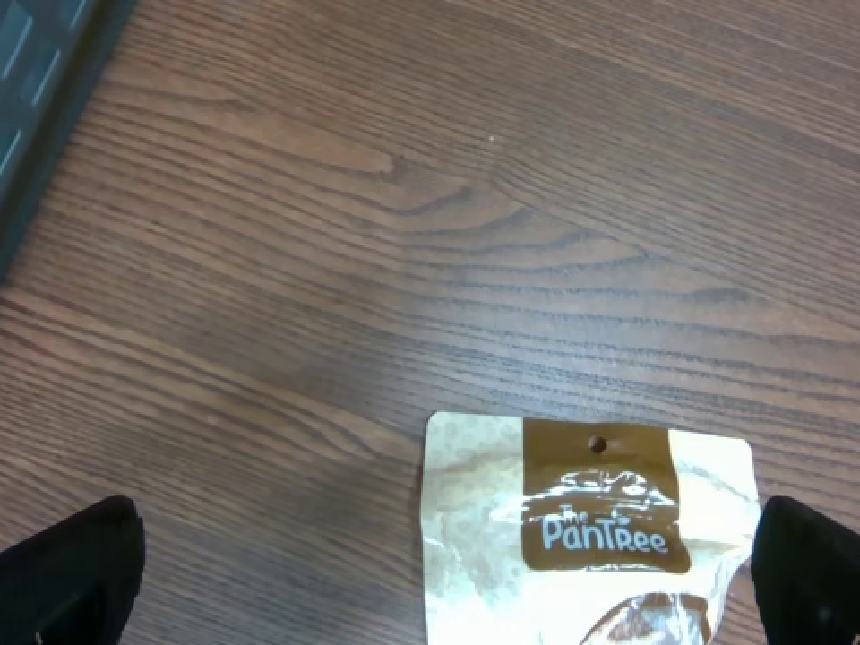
[request] Along the line the hand is pointing, how far ahead of the fingertips does the brown pouch lie?
[reply] 11.4 centimeters
[request] Could you work out how far sideways the hand must move to line up with the brown pouch?
[reply] 6.5 centimeters right
